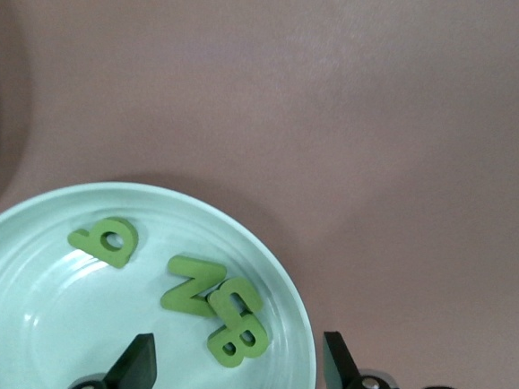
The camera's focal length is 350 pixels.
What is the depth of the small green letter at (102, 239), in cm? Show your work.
Real size ≈ 2.5 cm
Endpoints: (94, 257), (114, 217)
Size in the image = √((114 − 94)² + (257 − 217)²) = 45 px
Distance = focal length × real size / size in the image = 350 × 2.5 / 45 = 19.4 cm
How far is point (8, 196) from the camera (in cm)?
19.0
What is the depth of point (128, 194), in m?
0.17
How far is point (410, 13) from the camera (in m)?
0.19
